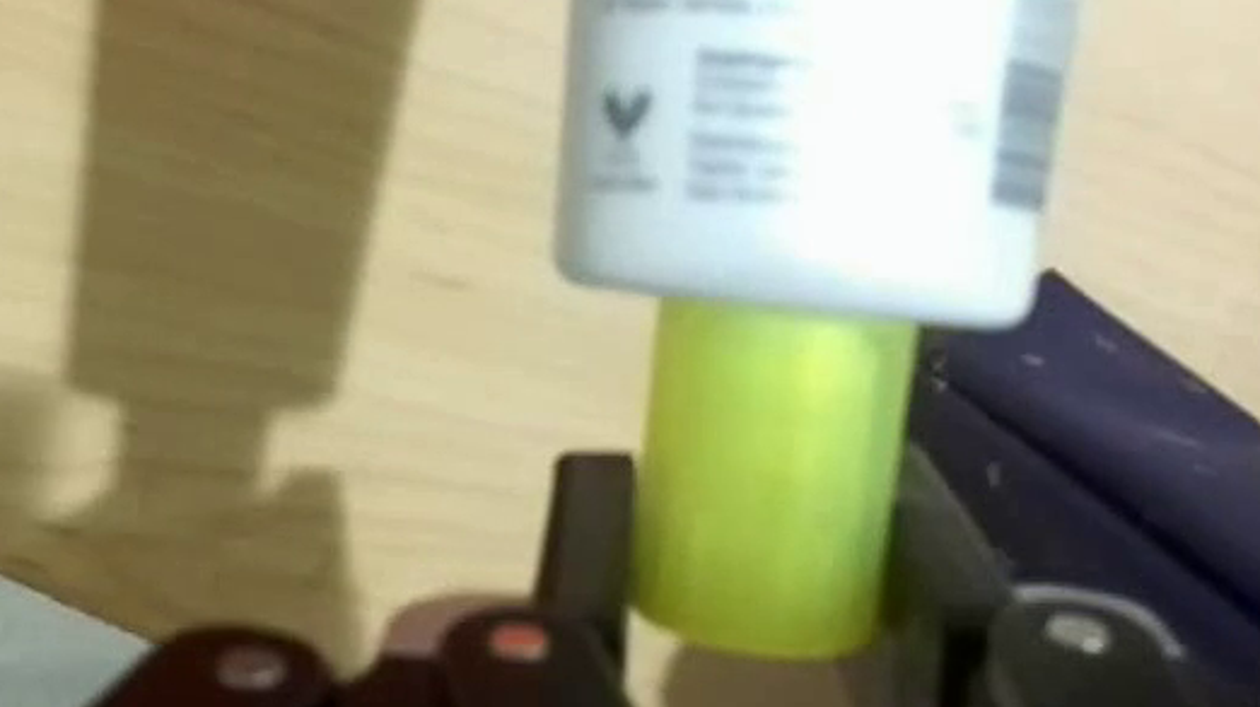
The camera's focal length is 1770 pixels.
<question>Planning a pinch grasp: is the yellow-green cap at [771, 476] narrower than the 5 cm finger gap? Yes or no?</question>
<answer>Yes.</answer>
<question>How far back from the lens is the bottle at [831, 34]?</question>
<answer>14.0 cm.</answer>
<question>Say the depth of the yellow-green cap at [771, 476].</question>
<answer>15.1 cm.</answer>
